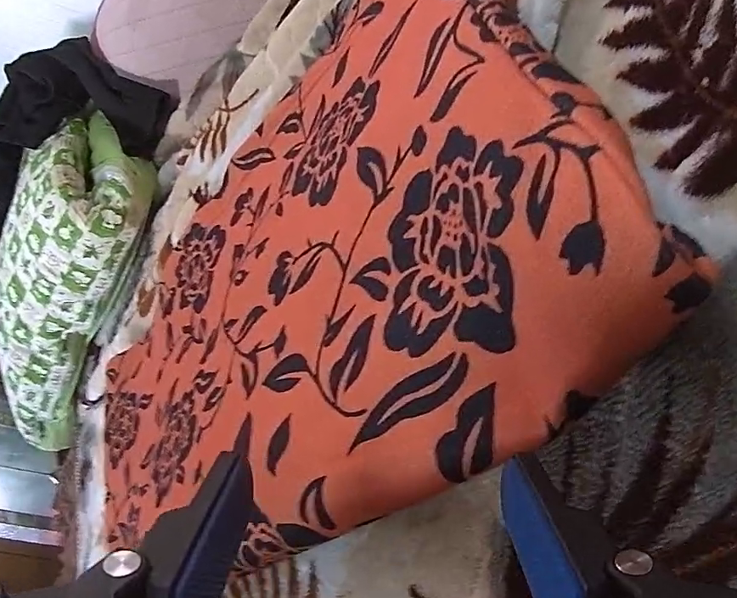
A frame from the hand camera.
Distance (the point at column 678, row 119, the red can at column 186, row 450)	Not in the image.
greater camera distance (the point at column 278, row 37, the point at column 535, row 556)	The point at column 278, row 37.
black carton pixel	Black carton not found.
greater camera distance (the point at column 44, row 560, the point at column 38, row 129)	The point at column 44, row 560.
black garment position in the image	column 55, row 123
